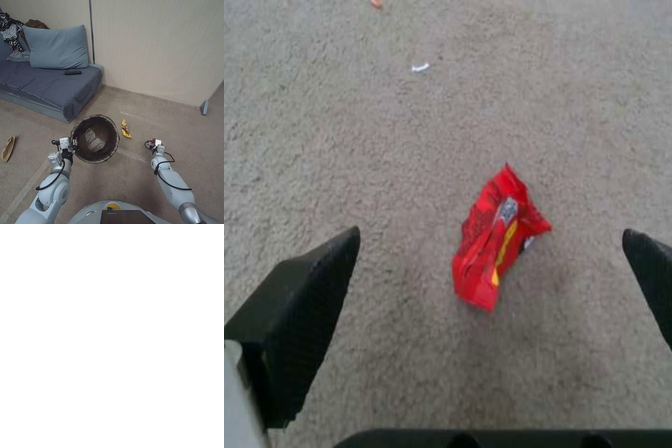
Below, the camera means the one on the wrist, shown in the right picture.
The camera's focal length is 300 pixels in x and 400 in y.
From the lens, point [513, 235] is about 15.5 cm away.
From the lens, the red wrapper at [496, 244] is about 14.0 cm away.
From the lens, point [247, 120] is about 20.6 cm away.
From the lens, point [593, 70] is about 23.6 cm away.
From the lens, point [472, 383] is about 13.8 cm away.
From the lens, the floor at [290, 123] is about 20.6 cm away.
